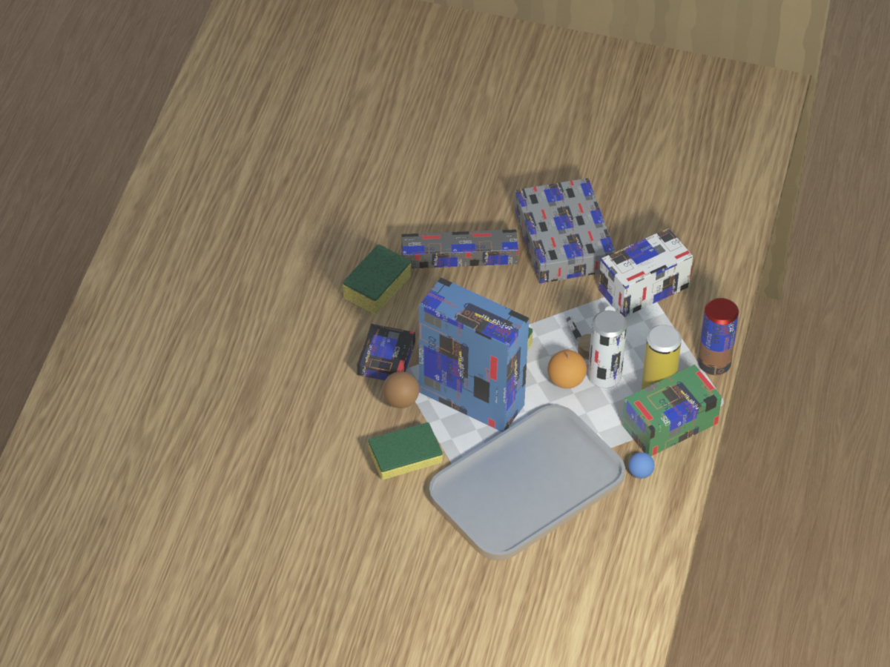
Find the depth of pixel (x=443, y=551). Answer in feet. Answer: 12.8 feet
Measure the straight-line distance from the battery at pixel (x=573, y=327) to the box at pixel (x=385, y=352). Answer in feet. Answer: 1.0 feet
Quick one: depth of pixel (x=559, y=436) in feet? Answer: 13.2 feet
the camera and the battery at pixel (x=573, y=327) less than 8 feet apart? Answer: nope
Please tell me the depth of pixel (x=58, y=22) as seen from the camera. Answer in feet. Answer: 17.9 feet
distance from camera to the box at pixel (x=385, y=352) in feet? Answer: 13.4 feet
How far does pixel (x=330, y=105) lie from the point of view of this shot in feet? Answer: 14.7 feet
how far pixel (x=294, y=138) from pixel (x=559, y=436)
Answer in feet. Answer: 2.5 feet
